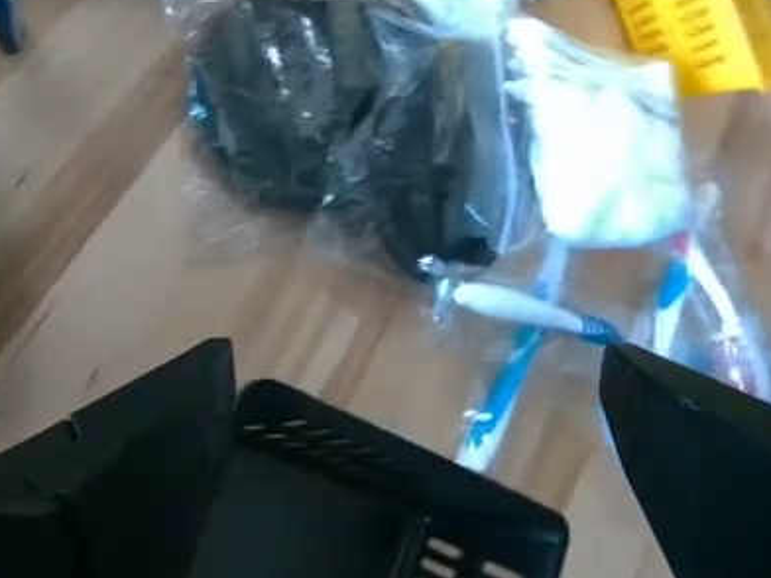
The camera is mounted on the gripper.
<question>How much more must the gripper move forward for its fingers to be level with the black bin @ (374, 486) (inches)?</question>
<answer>2.8 inches</answer>
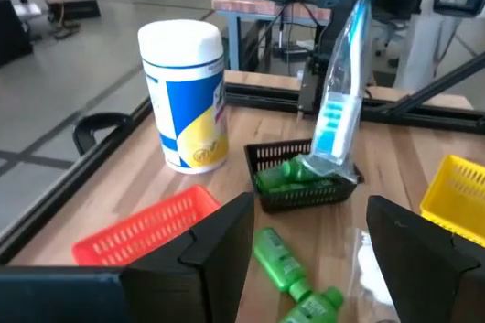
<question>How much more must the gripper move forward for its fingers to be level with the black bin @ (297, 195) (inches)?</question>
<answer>10.5 inches</answer>
